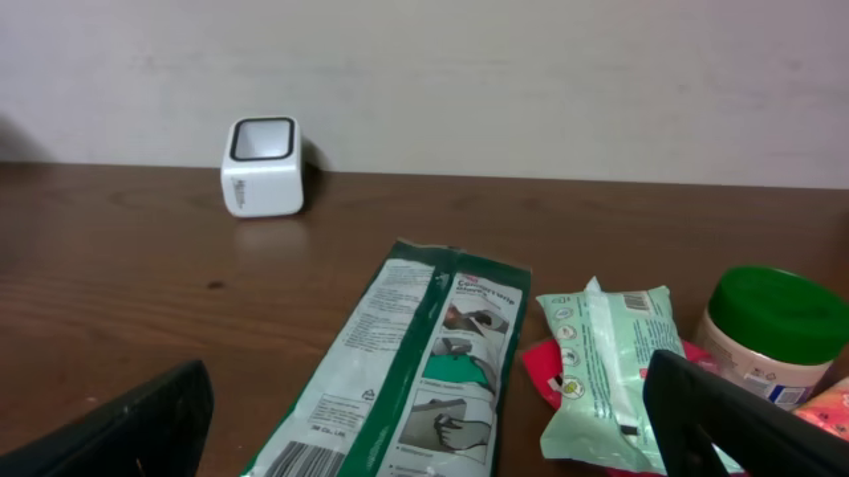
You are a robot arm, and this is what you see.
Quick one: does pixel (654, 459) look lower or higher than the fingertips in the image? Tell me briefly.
Pixel (654, 459) is lower in the image.
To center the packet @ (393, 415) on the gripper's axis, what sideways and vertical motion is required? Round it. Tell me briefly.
About 1 inch to the left and 5 inches down.
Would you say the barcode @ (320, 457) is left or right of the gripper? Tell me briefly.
Hmm, left.
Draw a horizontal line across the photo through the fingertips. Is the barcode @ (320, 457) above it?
No.
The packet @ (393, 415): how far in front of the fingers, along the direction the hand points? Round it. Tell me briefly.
Estimated 5 inches.
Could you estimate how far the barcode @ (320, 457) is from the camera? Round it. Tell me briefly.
Around 9 inches.
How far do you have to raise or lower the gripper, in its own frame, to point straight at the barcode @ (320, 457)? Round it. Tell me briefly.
It's 6 inches down.
